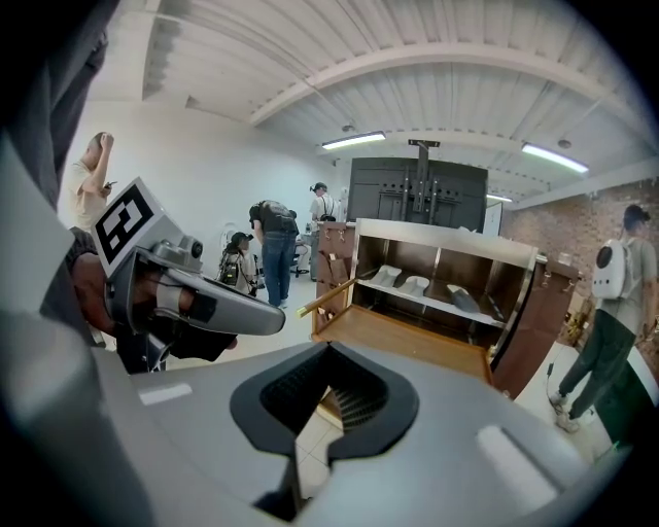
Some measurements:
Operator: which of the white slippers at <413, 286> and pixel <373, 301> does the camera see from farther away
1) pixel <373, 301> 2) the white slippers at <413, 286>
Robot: 1
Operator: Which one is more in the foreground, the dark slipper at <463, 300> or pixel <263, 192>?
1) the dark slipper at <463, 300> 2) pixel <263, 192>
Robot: 1
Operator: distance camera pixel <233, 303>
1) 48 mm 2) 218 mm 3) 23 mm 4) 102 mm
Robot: 4
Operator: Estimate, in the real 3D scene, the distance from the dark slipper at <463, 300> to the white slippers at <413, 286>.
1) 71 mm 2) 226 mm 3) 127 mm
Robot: 2
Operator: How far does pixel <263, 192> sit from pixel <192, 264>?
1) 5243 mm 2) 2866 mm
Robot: 2
